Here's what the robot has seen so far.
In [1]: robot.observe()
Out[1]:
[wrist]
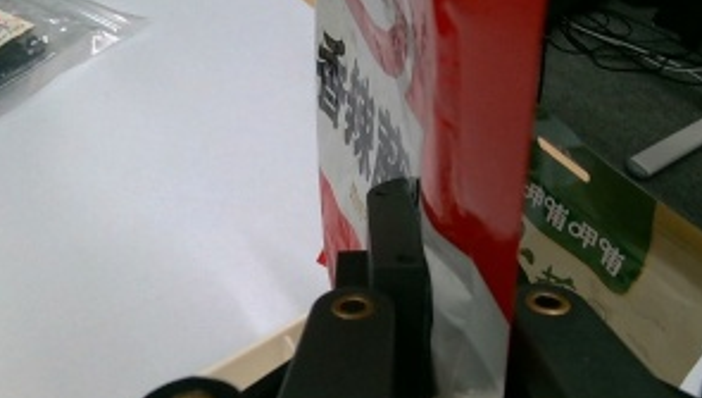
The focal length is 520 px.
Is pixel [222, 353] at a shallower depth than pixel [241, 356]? no
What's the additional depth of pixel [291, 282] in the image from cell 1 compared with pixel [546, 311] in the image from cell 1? 0.248 m
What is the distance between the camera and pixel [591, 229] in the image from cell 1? 0.173 m
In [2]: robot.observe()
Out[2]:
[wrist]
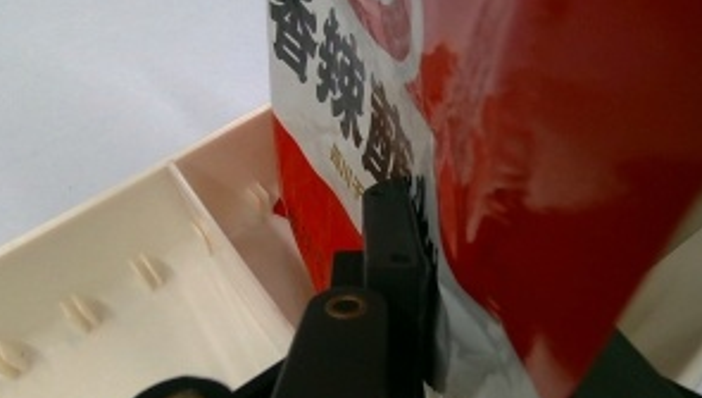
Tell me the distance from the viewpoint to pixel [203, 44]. 0.273 m
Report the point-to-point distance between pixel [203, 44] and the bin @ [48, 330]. 0.158 m
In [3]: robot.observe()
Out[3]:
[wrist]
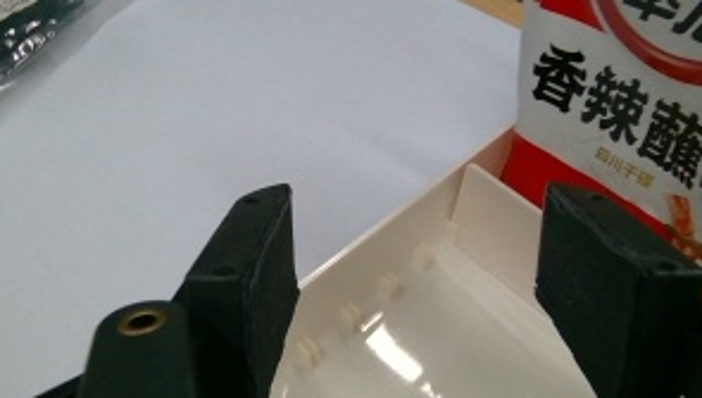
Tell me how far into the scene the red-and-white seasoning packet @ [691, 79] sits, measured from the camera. 0.162 m
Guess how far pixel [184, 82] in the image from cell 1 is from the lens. 0.440 m
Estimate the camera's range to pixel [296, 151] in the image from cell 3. 0.327 m
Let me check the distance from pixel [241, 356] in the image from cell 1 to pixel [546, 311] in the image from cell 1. 0.188 m
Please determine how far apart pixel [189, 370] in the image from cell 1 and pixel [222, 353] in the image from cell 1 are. 0.019 m
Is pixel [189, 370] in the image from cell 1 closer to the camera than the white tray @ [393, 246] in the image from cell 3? no
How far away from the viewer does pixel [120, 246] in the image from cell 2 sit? 0.179 m
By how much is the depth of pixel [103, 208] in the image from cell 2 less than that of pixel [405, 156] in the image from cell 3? 0.162 m
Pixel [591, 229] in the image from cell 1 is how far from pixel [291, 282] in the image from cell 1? 0.194 m
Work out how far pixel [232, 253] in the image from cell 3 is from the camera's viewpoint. 0.076 m
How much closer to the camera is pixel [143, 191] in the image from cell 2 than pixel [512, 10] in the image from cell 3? 0.294 m
